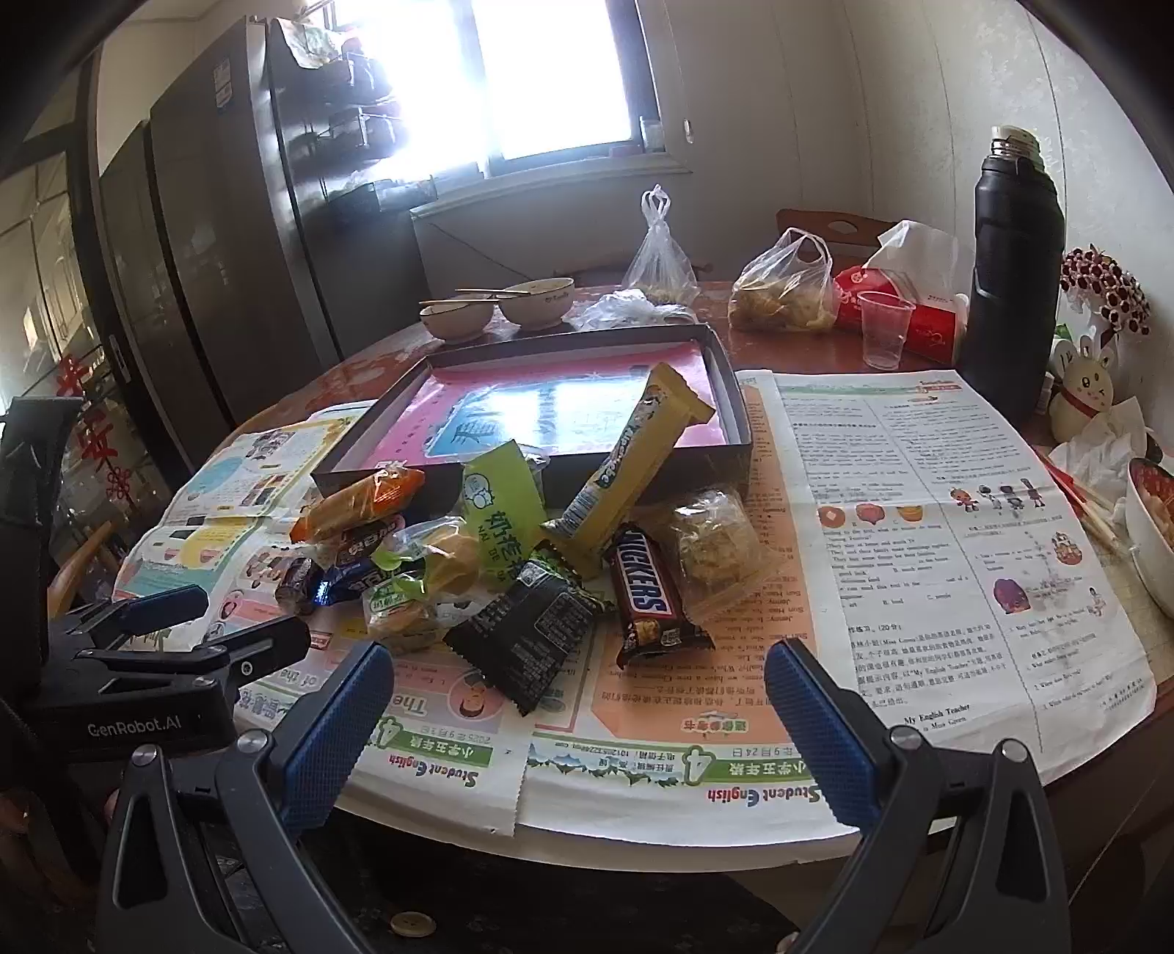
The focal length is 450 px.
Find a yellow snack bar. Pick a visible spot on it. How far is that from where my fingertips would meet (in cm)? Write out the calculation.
Where the fingertips would meet: at (586, 637), depth: about 12.9 cm
Yellow snack bar: at (666, 409), depth: about 21.7 cm
Forward = object depth - fingertip depth = 21.7 - 12.9 = 8.8 cm
Right of the fingertips: about 4.1 cm
Down from the fingertips: about -8.8 cm
Total distance = sqrt(forward^2 + right^2 + down^2) = sqrt(8.8^2 + 4.1^2 + (-8.8)^2) = 13.1 cm
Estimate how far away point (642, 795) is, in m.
0.14
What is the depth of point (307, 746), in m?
0.06
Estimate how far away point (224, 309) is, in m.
0.81
